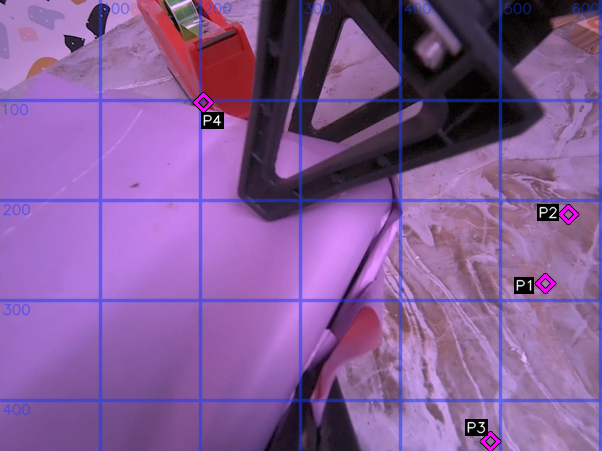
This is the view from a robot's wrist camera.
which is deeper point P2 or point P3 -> Probably point P2.
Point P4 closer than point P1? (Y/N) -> N
